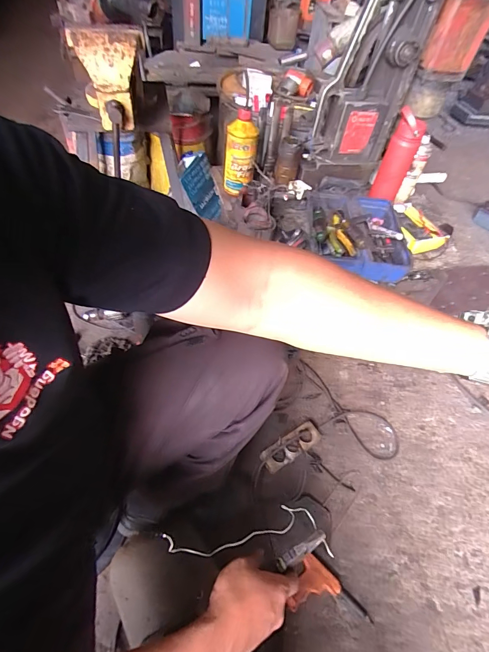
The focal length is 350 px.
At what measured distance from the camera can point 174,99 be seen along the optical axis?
1.345m

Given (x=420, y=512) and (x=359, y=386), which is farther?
(x=359, y=386)

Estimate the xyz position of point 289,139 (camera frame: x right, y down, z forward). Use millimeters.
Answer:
(129, -530, 994)

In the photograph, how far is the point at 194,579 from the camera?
62.7 cm

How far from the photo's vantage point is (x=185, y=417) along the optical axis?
19.73 inches

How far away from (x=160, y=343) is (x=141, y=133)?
2.030 feet

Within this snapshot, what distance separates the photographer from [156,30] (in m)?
2.213

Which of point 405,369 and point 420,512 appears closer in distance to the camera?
point 420,512

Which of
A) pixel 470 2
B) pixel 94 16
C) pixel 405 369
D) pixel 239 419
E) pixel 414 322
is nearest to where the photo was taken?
pixel 414 322

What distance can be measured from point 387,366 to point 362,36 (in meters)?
0.876

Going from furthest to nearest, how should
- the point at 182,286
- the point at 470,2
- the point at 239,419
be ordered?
1. the point at 470,2
2. the point at 239,419
3. the point at 182,286

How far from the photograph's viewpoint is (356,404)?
100.1cm

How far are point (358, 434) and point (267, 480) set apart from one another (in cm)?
28.3

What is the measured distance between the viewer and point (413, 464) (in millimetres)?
905

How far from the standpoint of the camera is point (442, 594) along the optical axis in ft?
2.397

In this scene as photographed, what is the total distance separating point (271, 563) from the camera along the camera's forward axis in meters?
0.444

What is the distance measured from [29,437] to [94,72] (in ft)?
2.413

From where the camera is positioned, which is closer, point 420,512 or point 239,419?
point 239,419

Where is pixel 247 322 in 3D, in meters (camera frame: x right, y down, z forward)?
(0.003, -0.004, 0.329)

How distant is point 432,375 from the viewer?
1089mm

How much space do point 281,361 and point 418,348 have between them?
0.742 ft

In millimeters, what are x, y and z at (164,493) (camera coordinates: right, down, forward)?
(-136, 285, 596)

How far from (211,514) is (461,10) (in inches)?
50.50
